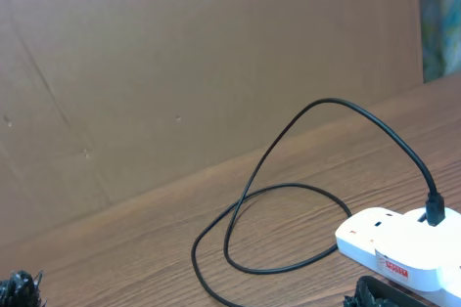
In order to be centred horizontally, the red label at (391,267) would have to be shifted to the left.
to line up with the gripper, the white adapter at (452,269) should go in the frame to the left.
